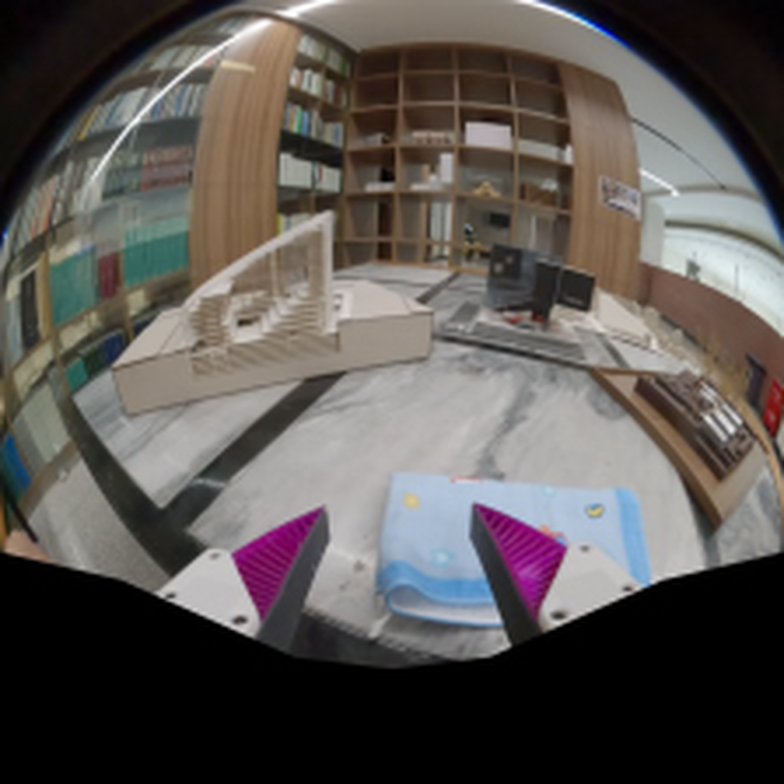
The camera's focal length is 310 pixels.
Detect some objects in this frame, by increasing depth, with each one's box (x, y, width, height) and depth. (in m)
- light blue folded cloth: [378, 472, 273, 154], 0.193 m
- white architectural model: [112, 214, 322, 199], 0.436 m
- white box: [280, 154, 35, 35], 1.920 m
- white box: [438, 154, 17, 32], 2.201 m
- white box: [315, 164, 28, 28], 2.323 m

